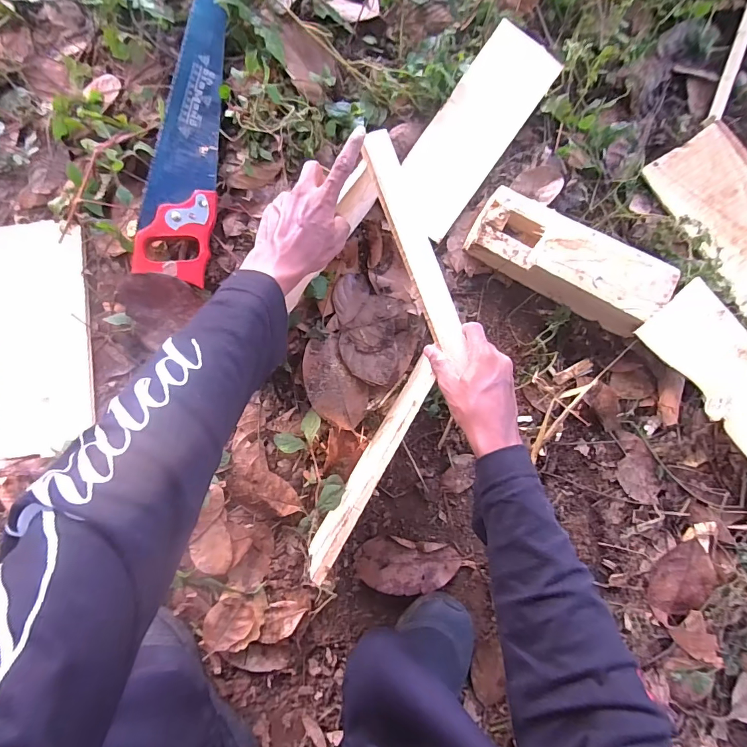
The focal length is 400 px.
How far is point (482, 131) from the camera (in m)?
0.570
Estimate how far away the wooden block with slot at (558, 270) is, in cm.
54.4
